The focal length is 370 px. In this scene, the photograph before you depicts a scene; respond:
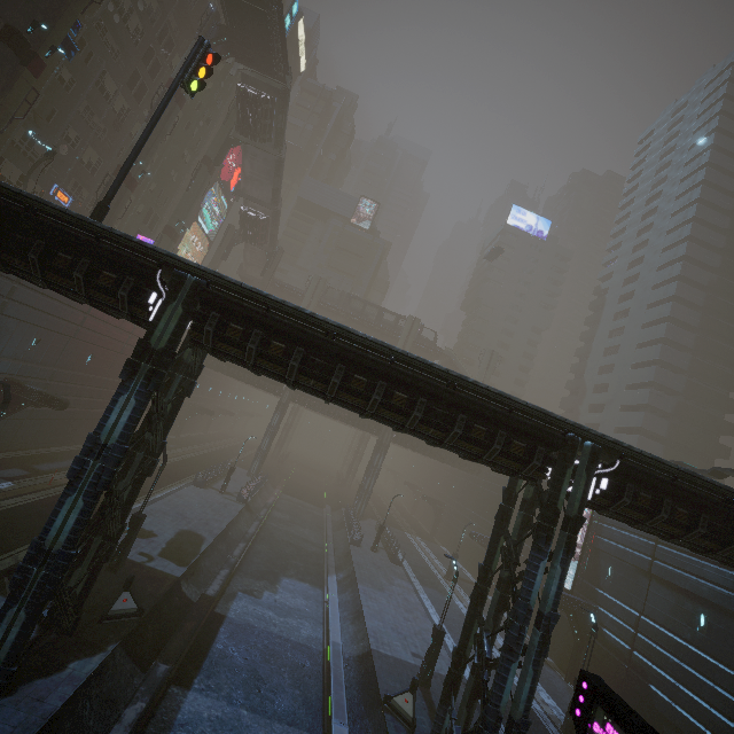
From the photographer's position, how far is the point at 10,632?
9500mm

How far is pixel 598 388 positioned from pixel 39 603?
62.3 metres

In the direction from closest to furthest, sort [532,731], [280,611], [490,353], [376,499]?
1. [532,731]
2. [280,611]
3. [490,353]
4. [376,499]

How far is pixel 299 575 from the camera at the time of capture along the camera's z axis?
25797mm

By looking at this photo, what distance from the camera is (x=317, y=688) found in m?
15.7

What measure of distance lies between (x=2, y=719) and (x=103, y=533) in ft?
14.9

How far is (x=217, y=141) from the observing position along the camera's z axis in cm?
4062

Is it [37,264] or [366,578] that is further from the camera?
[366,578]

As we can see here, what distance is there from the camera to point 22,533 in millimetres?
16203

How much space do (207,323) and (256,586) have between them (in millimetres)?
18350

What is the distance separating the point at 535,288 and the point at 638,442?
44.5 metres

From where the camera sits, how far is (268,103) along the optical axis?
122 feet

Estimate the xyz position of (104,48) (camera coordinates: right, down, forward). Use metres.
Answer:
(-22.40, -27.21, 31.38)

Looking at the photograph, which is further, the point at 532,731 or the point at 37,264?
the point at 532,731

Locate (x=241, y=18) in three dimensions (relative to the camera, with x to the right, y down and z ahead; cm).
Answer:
(-1074, -2976, 3138)

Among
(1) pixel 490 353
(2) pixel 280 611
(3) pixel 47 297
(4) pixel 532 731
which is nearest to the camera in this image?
(4) pixel 532 731

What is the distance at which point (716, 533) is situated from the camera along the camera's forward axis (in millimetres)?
11766

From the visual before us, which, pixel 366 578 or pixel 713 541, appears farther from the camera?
pixel 366 578

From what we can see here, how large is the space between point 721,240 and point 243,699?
69341 mm

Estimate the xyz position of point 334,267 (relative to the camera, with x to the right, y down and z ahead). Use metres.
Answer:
(-6.57, -19.94, 73.75)

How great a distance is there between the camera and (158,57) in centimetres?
3716

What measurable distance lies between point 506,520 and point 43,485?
2520cm

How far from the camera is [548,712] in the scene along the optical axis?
18.8 meters
